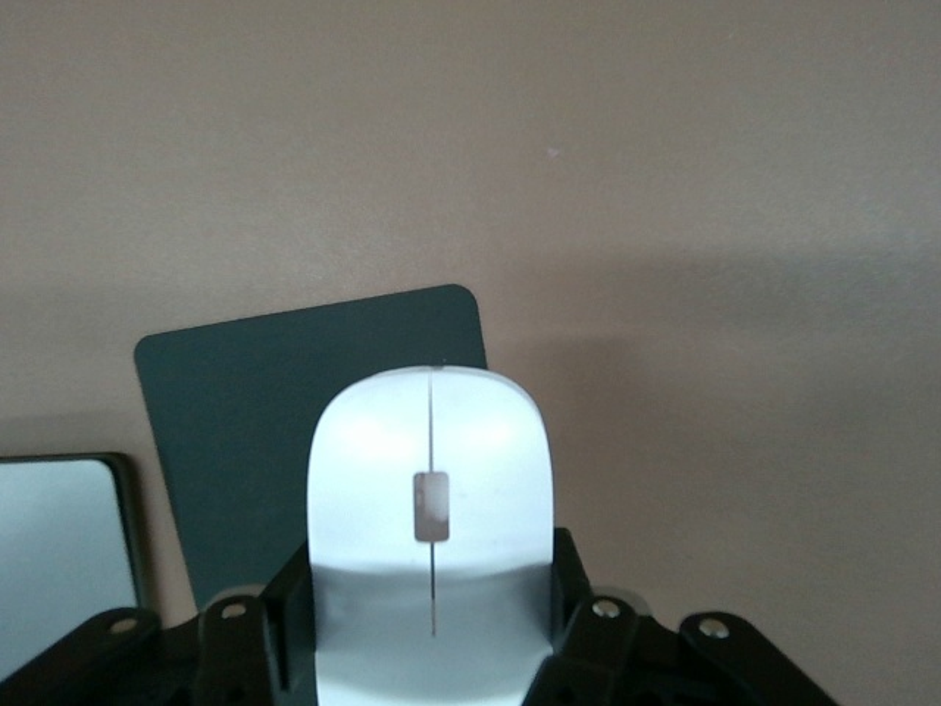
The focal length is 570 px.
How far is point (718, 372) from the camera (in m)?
0.25
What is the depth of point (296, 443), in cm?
26.5
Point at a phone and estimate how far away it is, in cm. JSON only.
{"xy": [69, 562], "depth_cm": 27.3}
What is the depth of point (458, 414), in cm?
13.0
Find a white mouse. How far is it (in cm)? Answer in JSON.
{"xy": [430, 478], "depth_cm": 12.9}
